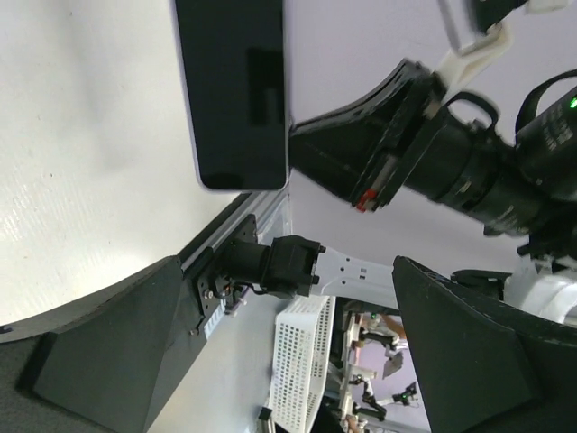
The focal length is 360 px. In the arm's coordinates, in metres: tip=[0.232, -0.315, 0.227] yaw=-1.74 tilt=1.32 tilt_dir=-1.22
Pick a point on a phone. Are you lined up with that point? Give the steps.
Phone: pixel (231, 38)
Spot straight below the gripper: left of the image
Offset right in the image ≈ 0.106 m
Offset up in the image ≈ 0.097 m
Image right, in the arm's axes = (cos(yaw), sin(yaw)) = (cos(-1.74), sin(-1.74)) = (-0.168, -0.986)
Image up, in the arm's axes = (-sin(yaw), cos(yaw)) = (0.986, -0.168)
Move = offset right * image right + offset up * image up = 0.106 * (-0.168, -0.986) + 0.097 * (0.986, -0.168) = (0.078, -0.121) m
New position = tip + move = (0.232, -0.315) + (0.078, -0.121) = (0.310, -0.436) m
Distance to move = sqrt(0.078^2 + (-0.121)^2) = 0.144 m
Lined up (within 0.02 m)? 0.144 >= 0.02, so no
